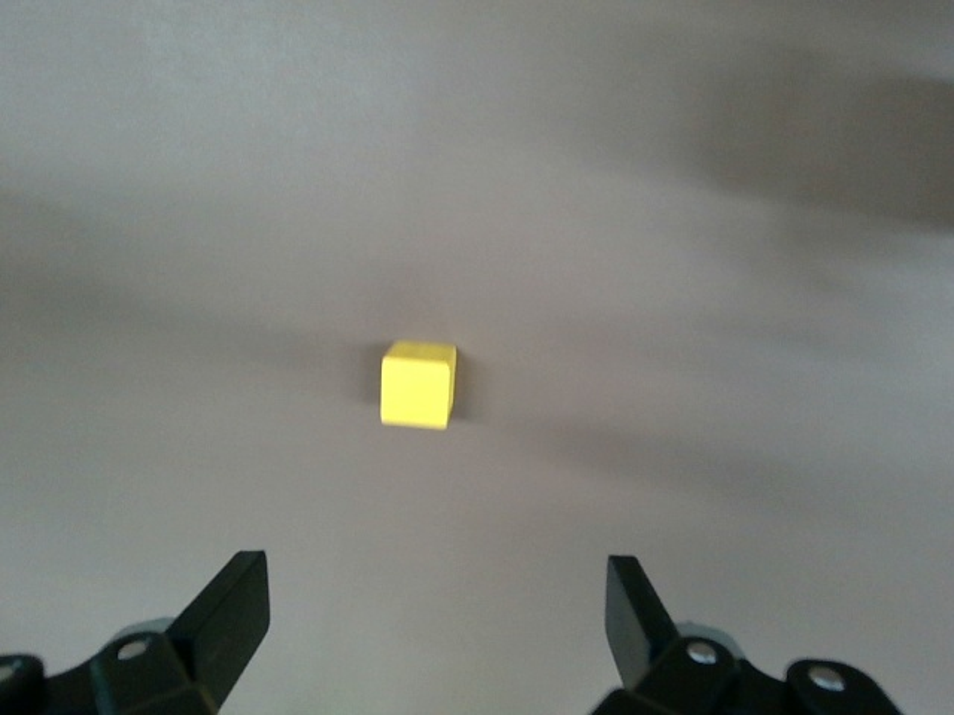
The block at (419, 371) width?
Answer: about 5.2 cm
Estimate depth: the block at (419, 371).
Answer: about 41.4 cm
